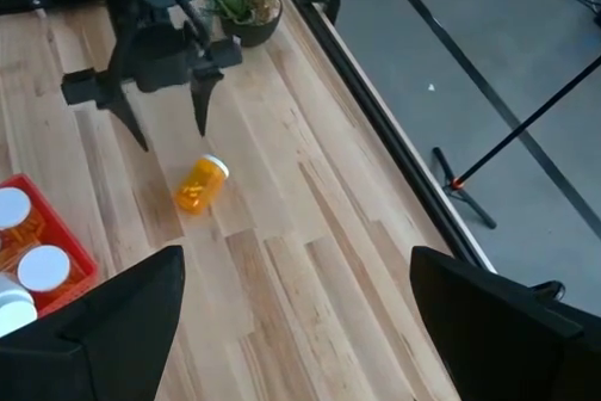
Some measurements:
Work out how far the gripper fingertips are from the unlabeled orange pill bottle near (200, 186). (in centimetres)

38.0cm from the fingertips.

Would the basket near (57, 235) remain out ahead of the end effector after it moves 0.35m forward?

No

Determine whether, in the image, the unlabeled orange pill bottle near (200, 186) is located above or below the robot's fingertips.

The unlabeled orange pill bottle near (200, 186) appears above the robot's fingertips in the image.

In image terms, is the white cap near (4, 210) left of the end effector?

Yes

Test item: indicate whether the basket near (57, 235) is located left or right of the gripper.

left

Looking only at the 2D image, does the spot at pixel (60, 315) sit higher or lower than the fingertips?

In the 2D image, the spot at pixel (60, 315) appears lower than the fingertips.

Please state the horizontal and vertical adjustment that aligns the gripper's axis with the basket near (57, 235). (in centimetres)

It's 23.0cm left and 12.7cm down in the gripper's frame.

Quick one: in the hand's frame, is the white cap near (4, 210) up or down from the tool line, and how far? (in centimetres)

Move 9.0cm down.

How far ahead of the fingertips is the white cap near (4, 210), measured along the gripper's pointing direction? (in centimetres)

It's 24.7cm.

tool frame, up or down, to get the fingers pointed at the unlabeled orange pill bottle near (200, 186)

Go down.

